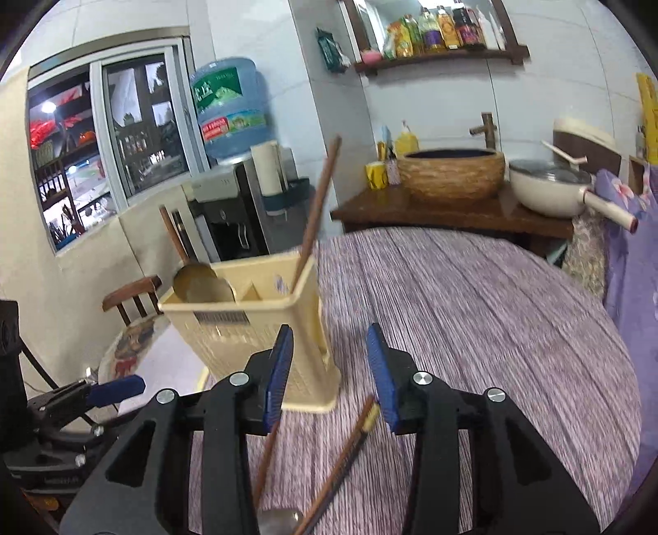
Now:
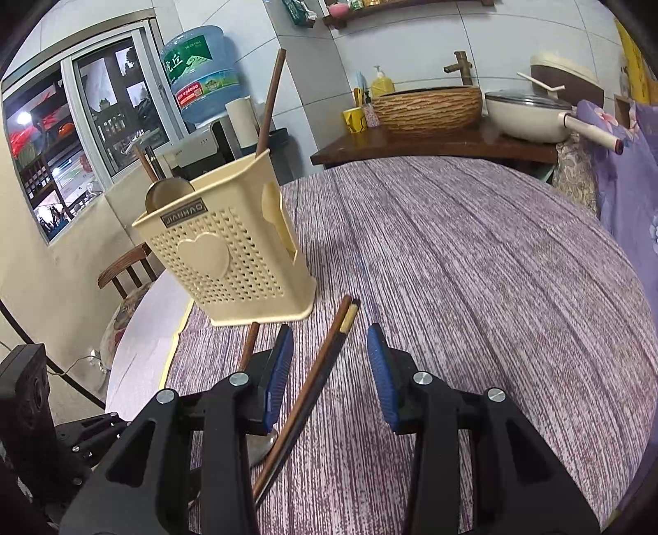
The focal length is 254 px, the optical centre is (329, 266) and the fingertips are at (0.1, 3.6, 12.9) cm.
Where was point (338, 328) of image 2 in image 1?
[361, 427]
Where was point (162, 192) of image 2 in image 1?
[200, 291]
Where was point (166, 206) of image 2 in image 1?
[202, 305]
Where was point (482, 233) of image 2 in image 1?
[499, 333]
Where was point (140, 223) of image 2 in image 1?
[170, 311]
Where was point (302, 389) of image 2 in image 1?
[327, 480]
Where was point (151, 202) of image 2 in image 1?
[184, 292]
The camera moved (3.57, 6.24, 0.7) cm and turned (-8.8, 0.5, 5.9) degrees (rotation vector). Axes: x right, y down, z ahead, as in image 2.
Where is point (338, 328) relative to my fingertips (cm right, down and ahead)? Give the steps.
Same point in image 1: (361, 427)
Lens distortion: too large to triangulate
Estimated depth ≈ 22.3 cm
Right of the camera ≈ 0.9 cm
Down from the camera ≈ 5.6 cm
From the fingertips = (right, down, depth) - fingertips = (0.9, 5.6, 22.3) - (0.1, 3.6, 12.9) = (0.8, 2.0, 9.4) cm
Would closing now pinch that exact spot? no
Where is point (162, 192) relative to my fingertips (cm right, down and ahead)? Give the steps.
Same point in image 1: (200, 291)
Lens distortion: too large to triangulate
Estimated depth ≈ 17.0 cm
Right of the camera ≈ -13.8 cm
Down from the camera ≈ -6.1 cm
From the fingertips = (right, down, depth) - fingertips = (-13.8, -6.1, 17.0) - (0.1, 3.6, 12.9) = (-13.9, -9.7, 4.1) cm
Would closing now pinch that exact spot? no
